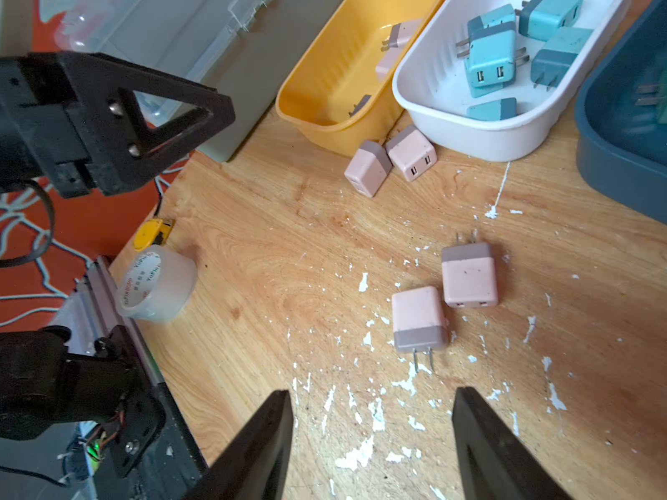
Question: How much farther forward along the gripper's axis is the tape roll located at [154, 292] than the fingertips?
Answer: 23.2 cm

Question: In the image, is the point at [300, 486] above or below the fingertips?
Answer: below

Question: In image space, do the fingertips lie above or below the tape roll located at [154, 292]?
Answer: below

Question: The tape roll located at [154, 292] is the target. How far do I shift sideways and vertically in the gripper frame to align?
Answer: 28.2 cm to the left / 12.6 cm down

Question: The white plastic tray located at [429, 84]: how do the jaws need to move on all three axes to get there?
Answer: 6.5 cm to the right / 9.7 cm up / 31.6 cm forward

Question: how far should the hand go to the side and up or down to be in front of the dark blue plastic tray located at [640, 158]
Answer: 16.5 cm to the right / 5.4 cm up

